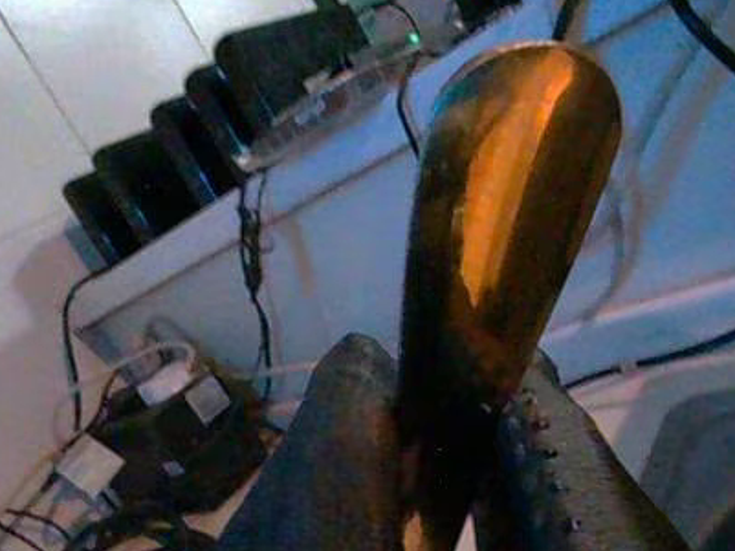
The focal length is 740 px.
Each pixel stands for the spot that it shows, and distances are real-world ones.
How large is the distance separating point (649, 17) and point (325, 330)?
338mm

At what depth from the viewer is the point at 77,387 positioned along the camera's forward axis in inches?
30.60

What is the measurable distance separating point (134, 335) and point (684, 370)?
0.545 m

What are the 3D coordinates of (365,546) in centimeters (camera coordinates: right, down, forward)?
(0.0, 2.3, 6.1)

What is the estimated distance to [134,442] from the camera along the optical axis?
639 millimetres

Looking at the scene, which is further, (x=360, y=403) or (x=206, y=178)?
(x=206, y=178)

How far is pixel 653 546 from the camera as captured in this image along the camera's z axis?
6.1 centimetres

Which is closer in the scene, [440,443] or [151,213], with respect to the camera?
[440,443]

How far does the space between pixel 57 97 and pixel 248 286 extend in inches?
16.68

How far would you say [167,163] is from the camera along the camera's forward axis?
721 millimetres

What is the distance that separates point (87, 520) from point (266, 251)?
33.5cm

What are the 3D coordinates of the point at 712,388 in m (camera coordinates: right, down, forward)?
(0.187, 0.062, 0.392)

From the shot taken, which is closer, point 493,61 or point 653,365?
point 493,61

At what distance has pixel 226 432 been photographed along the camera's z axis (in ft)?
2.180

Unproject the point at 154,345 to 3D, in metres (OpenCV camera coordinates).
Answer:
(-0.219, 0.071, 0.744)

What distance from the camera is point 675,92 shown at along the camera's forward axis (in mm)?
388

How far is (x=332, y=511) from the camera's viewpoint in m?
0.063

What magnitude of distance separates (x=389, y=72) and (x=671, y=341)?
0.788ft

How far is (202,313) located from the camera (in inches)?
26.95

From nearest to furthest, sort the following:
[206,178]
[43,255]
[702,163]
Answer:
1. [702,163]
2. [206,178]
3. [43,255]

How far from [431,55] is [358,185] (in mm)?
109

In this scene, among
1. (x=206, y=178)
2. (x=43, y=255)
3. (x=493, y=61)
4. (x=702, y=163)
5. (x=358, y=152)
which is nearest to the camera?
(x=493, y=61)

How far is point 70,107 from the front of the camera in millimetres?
875
